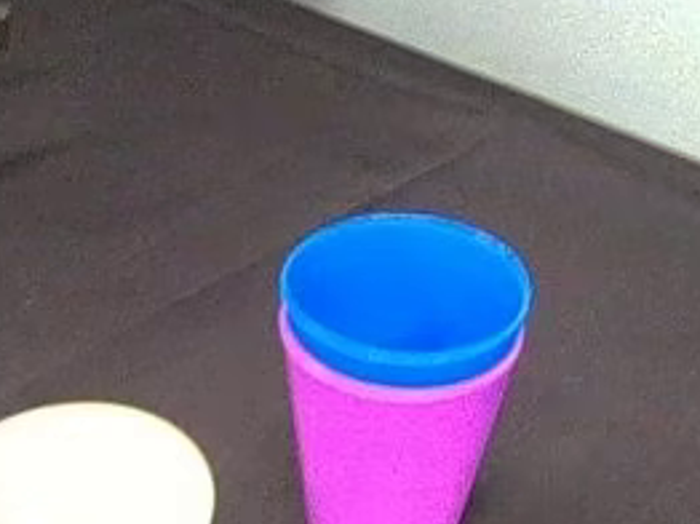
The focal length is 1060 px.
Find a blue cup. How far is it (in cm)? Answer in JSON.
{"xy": [407, 300], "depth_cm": 30.4}
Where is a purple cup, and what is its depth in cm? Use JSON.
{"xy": [388, 453], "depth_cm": 26.9}
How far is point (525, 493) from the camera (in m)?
0.339
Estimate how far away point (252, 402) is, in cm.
37.6
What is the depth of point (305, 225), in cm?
46.8
